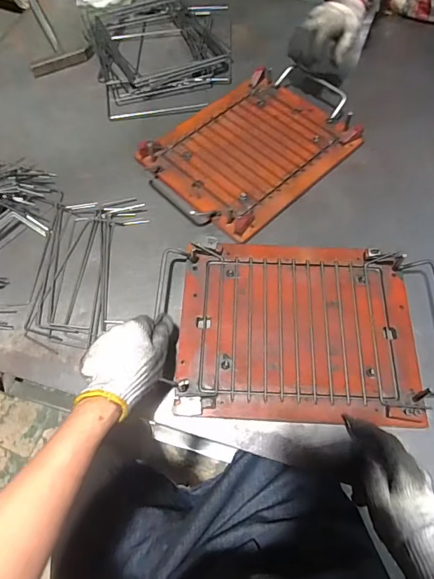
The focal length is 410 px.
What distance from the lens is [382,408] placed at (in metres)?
0.49

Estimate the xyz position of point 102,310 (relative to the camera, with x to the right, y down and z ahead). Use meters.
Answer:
(-0.157, 0.029, 0.564)

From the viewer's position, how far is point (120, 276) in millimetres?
589

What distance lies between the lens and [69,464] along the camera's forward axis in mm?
362

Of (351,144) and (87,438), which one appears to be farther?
(351,144)

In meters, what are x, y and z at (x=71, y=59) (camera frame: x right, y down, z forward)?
(-0.280, -0.444, 0.794)

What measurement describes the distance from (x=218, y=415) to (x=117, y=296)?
0.22 m

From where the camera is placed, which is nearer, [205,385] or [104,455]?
[205,385]

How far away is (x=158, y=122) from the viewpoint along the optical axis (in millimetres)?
723

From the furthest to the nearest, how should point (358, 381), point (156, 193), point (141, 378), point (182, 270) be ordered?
point (156, 193)
point (182, 270)
point (358, 381)
point (141, 378)

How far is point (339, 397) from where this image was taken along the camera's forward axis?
50.1cm

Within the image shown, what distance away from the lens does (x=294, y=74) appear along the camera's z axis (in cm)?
76.8

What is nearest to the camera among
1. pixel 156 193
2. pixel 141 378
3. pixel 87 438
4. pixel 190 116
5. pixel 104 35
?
pixel 87 438

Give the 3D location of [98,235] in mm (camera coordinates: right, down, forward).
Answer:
(-177, -80, 615)

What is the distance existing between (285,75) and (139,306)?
1.663 ft

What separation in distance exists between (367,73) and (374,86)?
44 mm

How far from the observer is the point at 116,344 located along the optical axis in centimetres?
44.7

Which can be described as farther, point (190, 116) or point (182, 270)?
point (190, 116)

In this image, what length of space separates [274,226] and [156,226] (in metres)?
0.18

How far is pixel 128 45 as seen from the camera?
824 millimetres

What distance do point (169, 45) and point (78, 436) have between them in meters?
0.79

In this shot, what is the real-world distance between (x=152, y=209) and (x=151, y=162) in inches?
3.47

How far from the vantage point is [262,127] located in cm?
70.9
